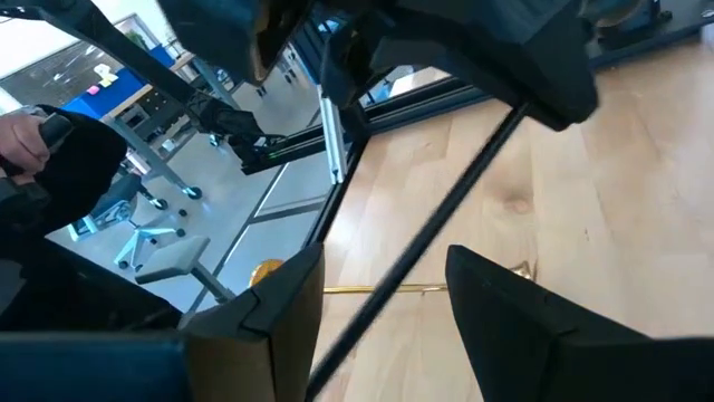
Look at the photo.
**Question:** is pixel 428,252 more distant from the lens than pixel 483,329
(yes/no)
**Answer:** Yes.

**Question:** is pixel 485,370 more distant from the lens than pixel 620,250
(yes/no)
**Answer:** No.

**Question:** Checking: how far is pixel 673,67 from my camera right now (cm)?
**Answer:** About 34.9 centimetres.

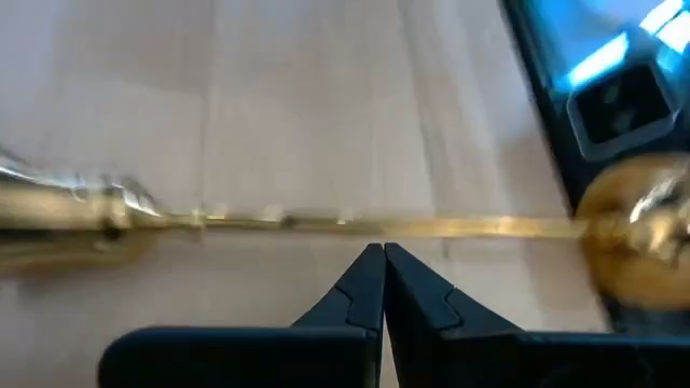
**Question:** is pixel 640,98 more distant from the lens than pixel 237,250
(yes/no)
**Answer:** Yes.

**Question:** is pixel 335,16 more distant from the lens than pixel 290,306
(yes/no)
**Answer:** Yes.

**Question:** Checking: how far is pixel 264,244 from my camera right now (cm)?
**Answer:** About 11.8 centimetres.

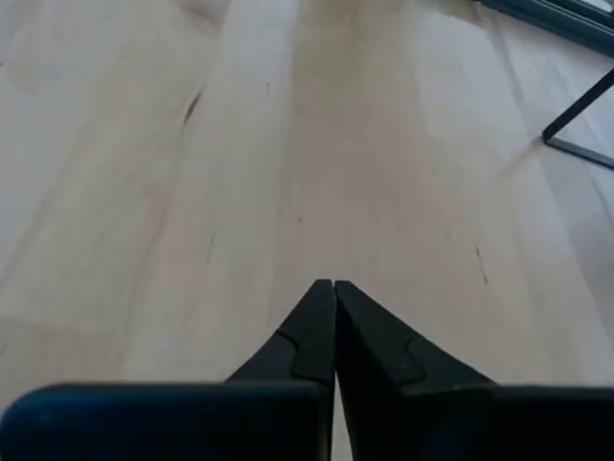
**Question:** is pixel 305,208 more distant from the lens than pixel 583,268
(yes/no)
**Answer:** No.

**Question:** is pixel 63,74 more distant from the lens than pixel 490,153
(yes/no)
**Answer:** No.

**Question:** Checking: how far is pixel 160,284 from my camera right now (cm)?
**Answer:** About 15.7 centimetres.

